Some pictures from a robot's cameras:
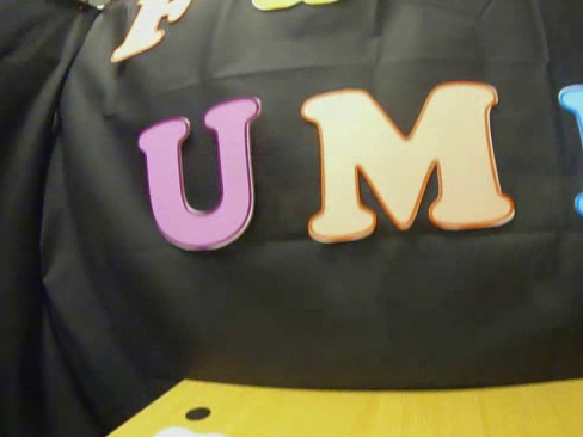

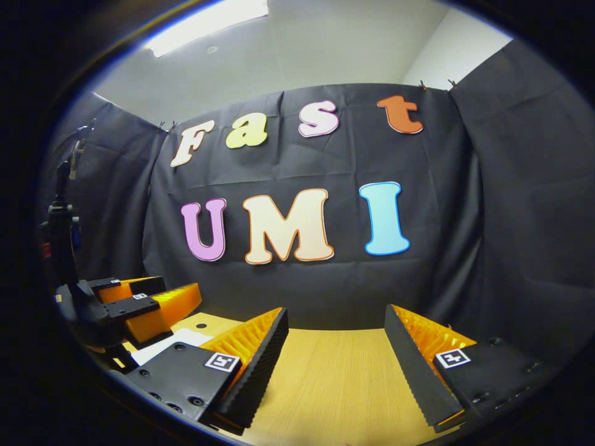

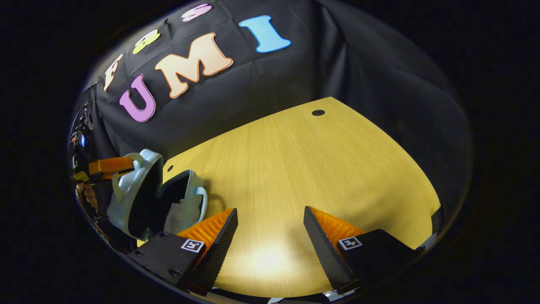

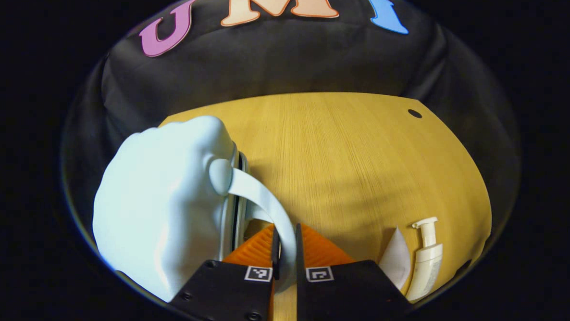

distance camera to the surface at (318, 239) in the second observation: 747 mm
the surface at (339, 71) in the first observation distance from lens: 646 mm
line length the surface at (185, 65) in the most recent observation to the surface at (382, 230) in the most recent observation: 665 mm
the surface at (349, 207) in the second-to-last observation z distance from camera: 224 mm
